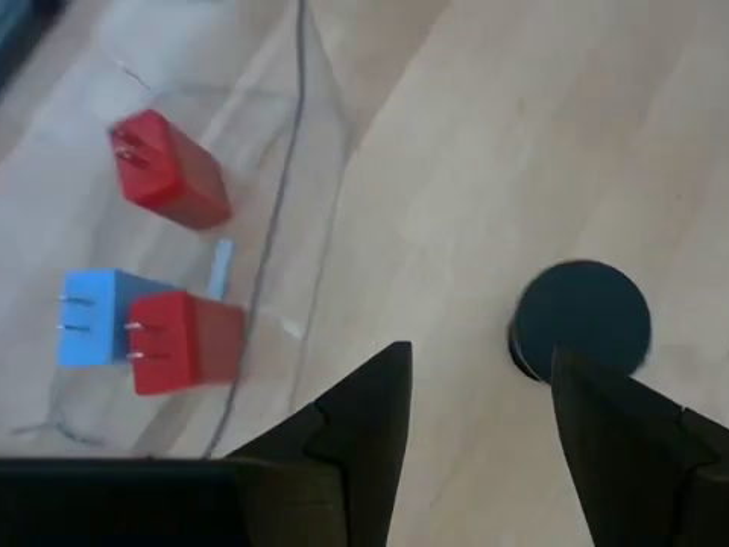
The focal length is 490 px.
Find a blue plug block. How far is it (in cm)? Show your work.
Location: (100, 290)
Opposite edges: (116, 271), (116, 359)
Apparent span = 359 − 271 = 88 px
Real span ≈ 4.2 cm
Distance from the camera = focal length × real span / apparent span = 490 × 4.2 / 88 = 23.4 cm
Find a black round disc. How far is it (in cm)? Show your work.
Location: (583, 310)
Opposite edges: (508, 326), (649, 313)
Apparent span = √((649 − 508)² + (326 − 313)²) = 142 px
Real span ≈ 4.8 cm
Distance from the camera = focal length × real span / apparent span = 490 × 4.8 / 142 = 16.6 cm
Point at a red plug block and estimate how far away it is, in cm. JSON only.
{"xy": [172, 181], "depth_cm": 24.0}
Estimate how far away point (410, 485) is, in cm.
25.9
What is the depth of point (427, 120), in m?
0.296
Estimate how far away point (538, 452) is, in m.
0.256
